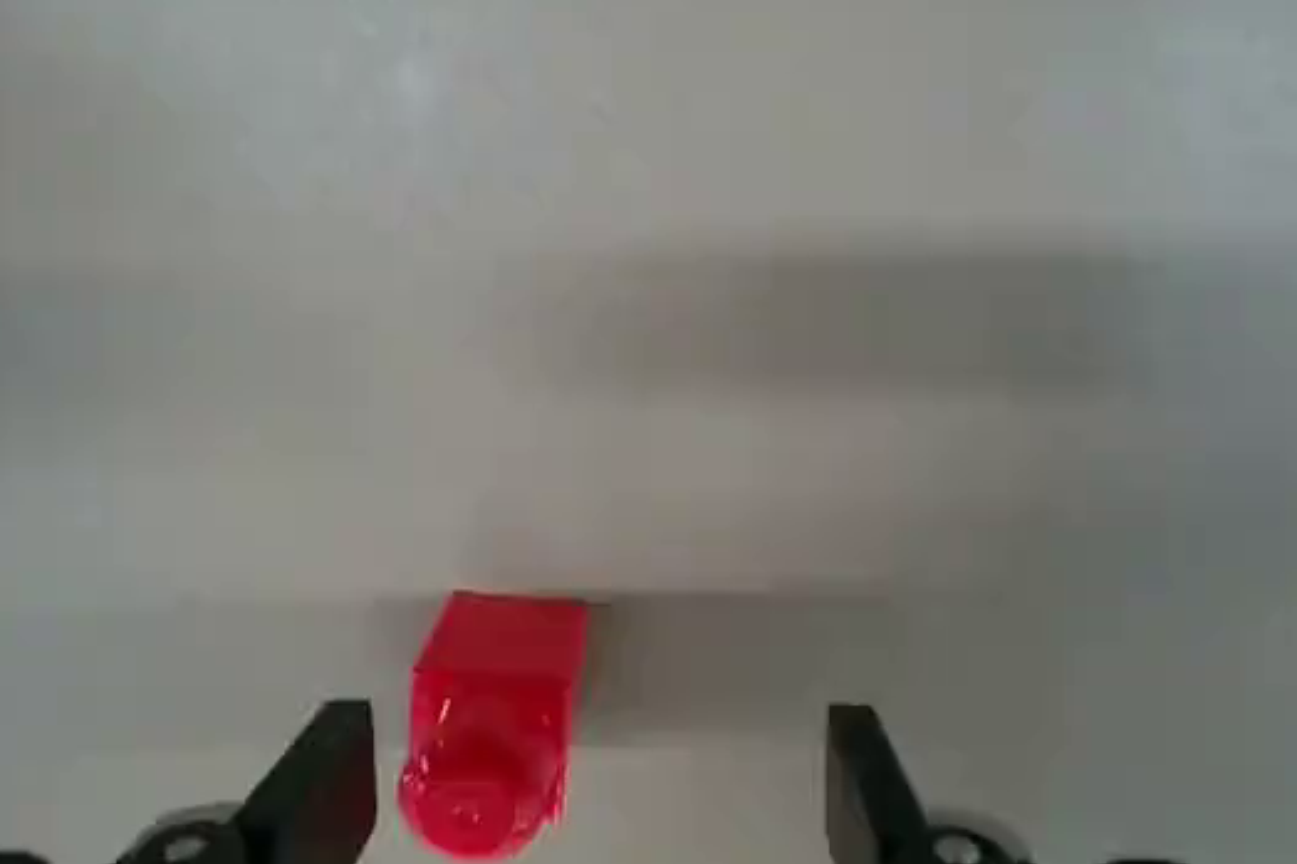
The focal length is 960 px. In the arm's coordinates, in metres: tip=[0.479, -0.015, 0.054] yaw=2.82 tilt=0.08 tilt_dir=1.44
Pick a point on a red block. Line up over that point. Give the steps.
Red block: at (493, 756)
Going straight down, the gripper lands at: (618, 596)
Error right in the picture ~ -0.020 m
Error up in the picture ~ -0.010 m
Picture right, in the arm's axes = (cos(yaw), sin(yaw)) = (cos(2.82), sin(2.82)) = (-0.949, 0.316)
Picture up, in the arm's axes = (-sin(yaw), cos(yaw)) = (-0.316, -0.949)
Move = error right * picture right + error up * picture up = -0.020 * (-0.949, 0.316) + (-0.010) * (-0.316, -0.949) = (0.022, 0.003) m
Goal = tip + move = (0.479, -0.015) + (0.022, 0.003) = (0.501, -0.012) m
Length of the move = sqrt(0.022**2 + 0.003**2) = 0.022 m
Lined up before the move (within 0.02 m)? 0.022 >= 0.02, so no
